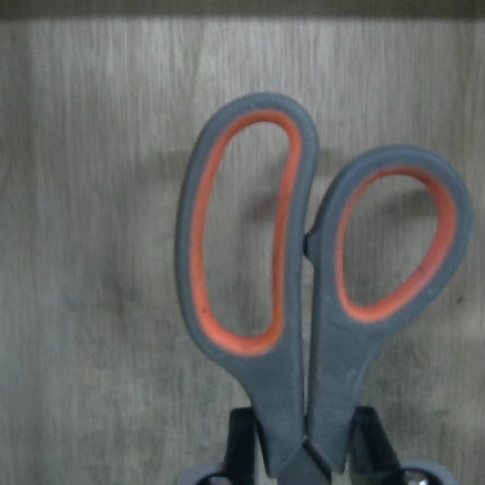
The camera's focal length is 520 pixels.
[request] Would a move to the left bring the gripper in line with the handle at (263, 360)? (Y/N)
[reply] Y.
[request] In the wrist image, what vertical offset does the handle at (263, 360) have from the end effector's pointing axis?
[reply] Up: 3.3 cm.
